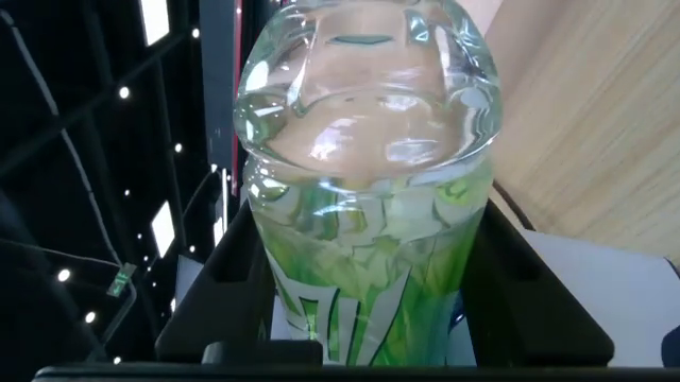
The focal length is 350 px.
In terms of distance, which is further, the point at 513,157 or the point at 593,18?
the point at 513,157

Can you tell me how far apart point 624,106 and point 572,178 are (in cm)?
5.1

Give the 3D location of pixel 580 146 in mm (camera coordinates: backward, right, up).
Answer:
(-223, 156, 30)

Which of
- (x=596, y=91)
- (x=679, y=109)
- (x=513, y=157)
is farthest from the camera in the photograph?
(x=513, y=157)

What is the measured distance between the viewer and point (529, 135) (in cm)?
28.3

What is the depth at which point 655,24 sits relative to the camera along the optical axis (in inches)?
7.30

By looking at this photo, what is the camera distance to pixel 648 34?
7.40 inches

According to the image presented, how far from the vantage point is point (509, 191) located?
0.29 meters

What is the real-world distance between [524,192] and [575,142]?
0.187 feet

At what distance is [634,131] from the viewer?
0.18 m

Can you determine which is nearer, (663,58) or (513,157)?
(663,58)

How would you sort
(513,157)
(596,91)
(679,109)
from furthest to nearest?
(513,157) > (596,91) > (679,109)

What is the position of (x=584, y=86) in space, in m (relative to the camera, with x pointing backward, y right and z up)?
(-0.229, 0.164, 0.071)

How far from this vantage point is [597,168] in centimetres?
20.5

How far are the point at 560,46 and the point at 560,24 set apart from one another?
0.02 m

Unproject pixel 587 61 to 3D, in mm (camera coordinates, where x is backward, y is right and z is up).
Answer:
(-231, 167, 89)

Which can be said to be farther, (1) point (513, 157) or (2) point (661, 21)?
(1) point (513, 157)

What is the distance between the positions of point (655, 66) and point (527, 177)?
0.11 m

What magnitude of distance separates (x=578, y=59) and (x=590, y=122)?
0.05 meters

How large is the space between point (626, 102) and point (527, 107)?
104 mm

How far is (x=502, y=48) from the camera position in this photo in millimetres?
366

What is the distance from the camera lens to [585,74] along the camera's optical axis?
0.23 m

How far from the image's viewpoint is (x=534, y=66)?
0.29m
